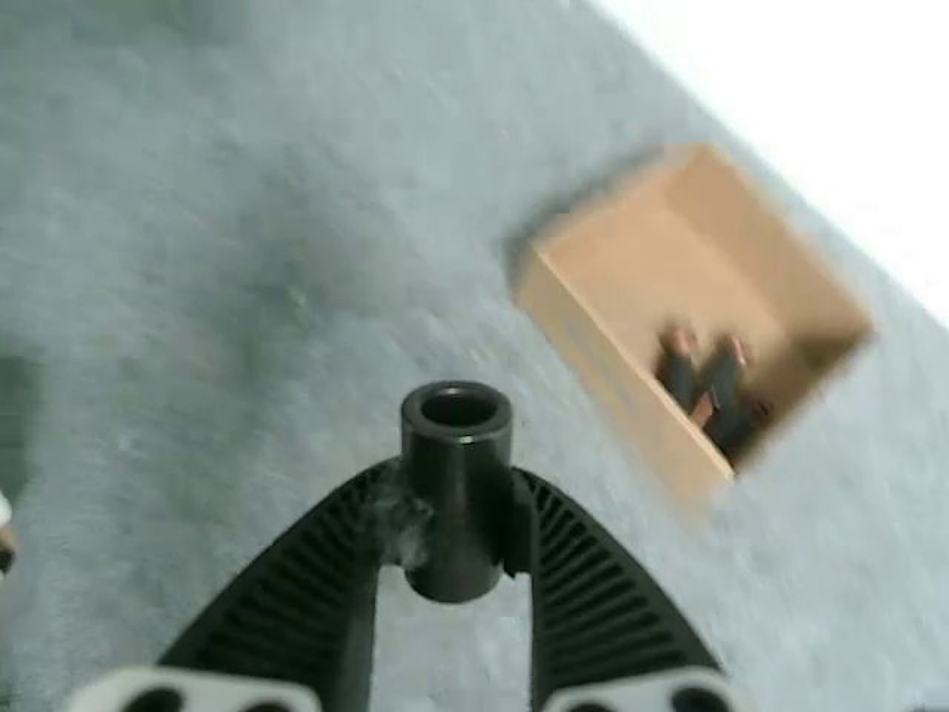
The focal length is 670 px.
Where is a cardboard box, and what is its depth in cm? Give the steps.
Location: (679, 244)
Endpoints: (594, 395), (784, 224)
Size in pixels = √((784 − 594)² + (395 − 224)²) = 256 px
True size ≈ 15.8 cm
Depth = focal length × true size / size in pixels = 670 × 15.8 / 256 = 41.4 cm
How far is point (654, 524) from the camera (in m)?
0.35
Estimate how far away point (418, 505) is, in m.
0.12
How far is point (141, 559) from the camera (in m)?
0.29
